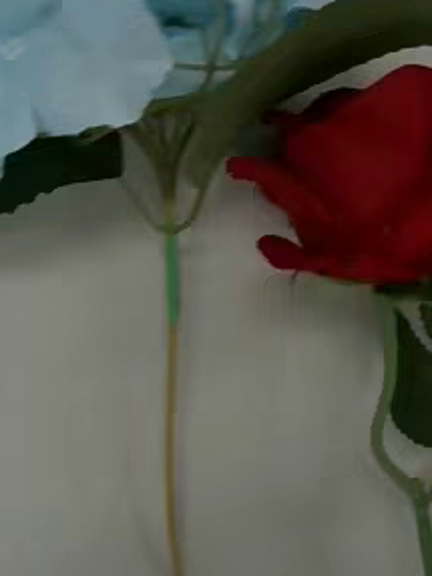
**What's the depth to the spot at pixel x=49, y=193 (centimetres)? Leave out the unit.**
26.9

**How far is the spot at pixel x=29, y=466 from me, looking through this camera (centimetres)? Leave out the unit.**
27.6

**How far away from the viewer does the spot at pixel x=171, y=366 sit (centimetres)? Leave out the unit.**
28.4

**How much distance separates the camera from the spot at pixel x=294, y=314 (centimetres)? Leave out the unit.**
29.6

**Between the spot at pixel x=99, y=191 and the spot at pixel x=378, y=271, what's closest to the camera?**
spot at pixel x=378, y=271

**Distance from camera to the spot at pixel x=296, y=219: does it exceed 12 centimetres?**
yes

**Please estimate how far the spot at pixel x=99, y=191 lies from the spot at pixel x=29, y=466. Measure in centimetres. Leave out the unit.**
9.7

